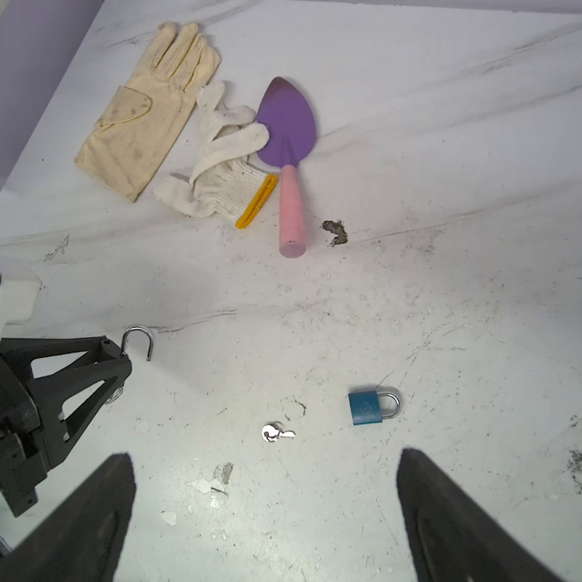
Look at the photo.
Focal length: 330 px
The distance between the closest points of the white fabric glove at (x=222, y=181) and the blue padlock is 208 mm.
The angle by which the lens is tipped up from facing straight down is 18 deg.
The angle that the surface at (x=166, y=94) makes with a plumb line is 81 deg.
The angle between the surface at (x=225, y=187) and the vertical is 87 deg.
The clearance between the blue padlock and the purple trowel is 125 mm.
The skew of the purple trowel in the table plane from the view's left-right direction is 86 deg.
